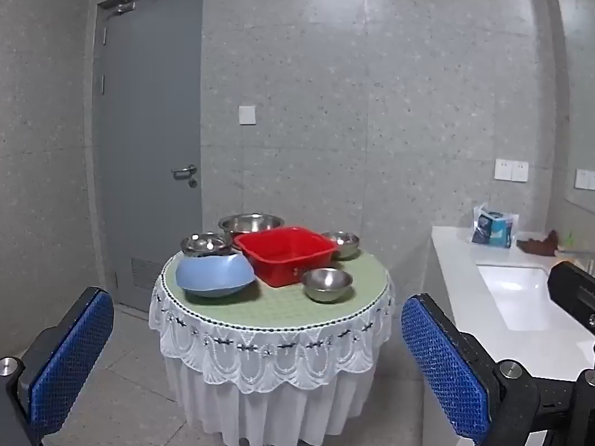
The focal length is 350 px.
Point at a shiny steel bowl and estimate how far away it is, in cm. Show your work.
Location: (324, 283)
Edge pixels: (303, 285), (351, 285)
Size in pixels = 351 − 303 = 48 px
Real size ≈ 9.4 cm
Depth = focal length × real size ÷ size in pixels = 350 × 9.4 ÷ 48 = 68.5 cm
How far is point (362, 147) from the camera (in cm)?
140.0
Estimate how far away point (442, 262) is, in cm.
100.8
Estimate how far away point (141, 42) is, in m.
1.83
